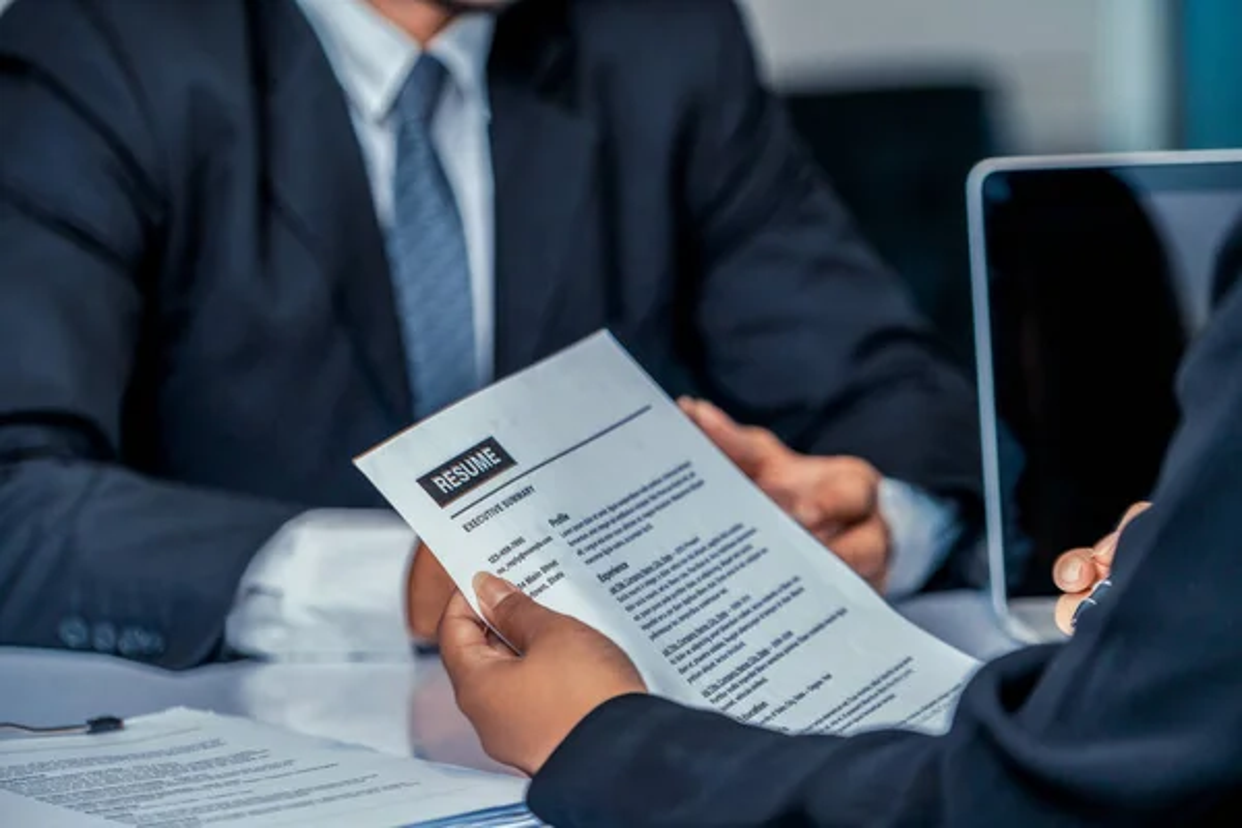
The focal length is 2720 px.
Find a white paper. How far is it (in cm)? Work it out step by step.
Location: (661, 549)
Endpoints: (429, 421), (947, 719)
Apparent span = √((947 - 429)² + (719 - 421)²) = 598 px
Physical span ≈ 25.0 cm
Distance = focal length · physical span / apparent span = 2720 · 25.0 / 598 = 113.7 cm
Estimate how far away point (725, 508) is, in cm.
118.8
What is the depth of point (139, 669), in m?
1.309
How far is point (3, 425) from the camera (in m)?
1.423
